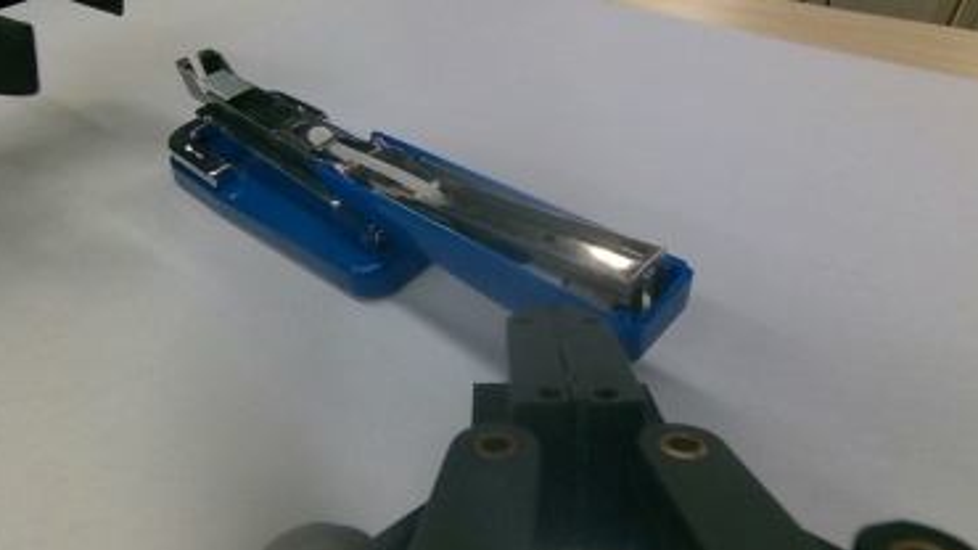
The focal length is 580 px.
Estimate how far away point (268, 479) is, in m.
0.139
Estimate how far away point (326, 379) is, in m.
0.158
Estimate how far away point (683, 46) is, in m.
0.270
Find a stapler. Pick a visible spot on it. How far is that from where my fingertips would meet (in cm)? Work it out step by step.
Where the fingertips would meet: pixel (546, 349), depth ≈ 11.2 cm
Stapler: pixel (429, 226), depth ≈ 14.9 cm
Ahead = object depth − fingertip depth = 14.9 − 11.2 = 3.7 cm
Right of the fingertips ≈ -2.7 cm
Down from the fingertips ≈ -3.0 cm
Total distance = √(ahead² + right² + down²) = √(3.7² + (-2.7)² + (-3.0)²) = 5.5 cm
